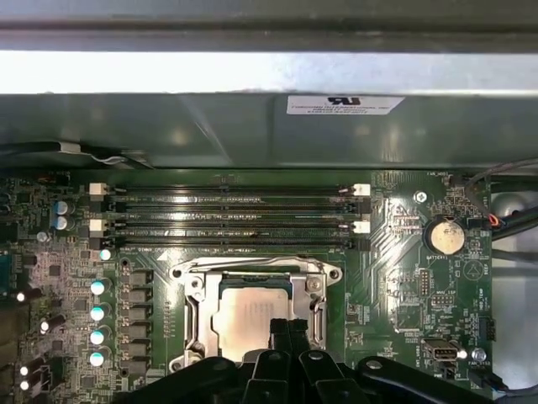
### Would a gripper nudging the coin battery located at (445, 238) straight to the image's vertical midline push it left or right?
left

### Does a rightward nudge carry the coin battery located at (445, 238) toward the centre or away from the centre of the image?
away from the centre

